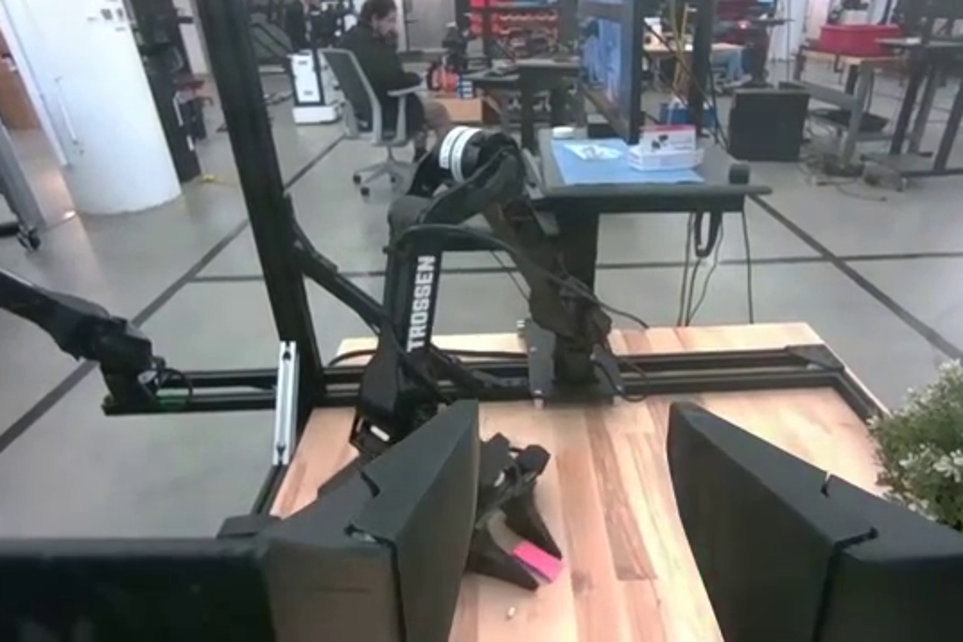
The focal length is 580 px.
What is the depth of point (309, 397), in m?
0.787
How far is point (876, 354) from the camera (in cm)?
245.8
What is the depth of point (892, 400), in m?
2.174
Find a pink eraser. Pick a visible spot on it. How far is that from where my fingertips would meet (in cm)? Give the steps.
Where the fingertips would meet: pixel (576, 422), depth ≈ 10.9 cm
Pink eraser: pixel (528, 553), depth ≈ 57.4 cm
Forward = object depth − fingertip depth = 57.4 − 10.9 = 46.5 cm
Right of the fingertips ≈ -0.3 cm
Down from the fingertips ≈ 20.8 cm
Total distance = √(forward² + right² + down²) = √(46.5² + (-0.3)² + 20.8²) = 50.9 cm
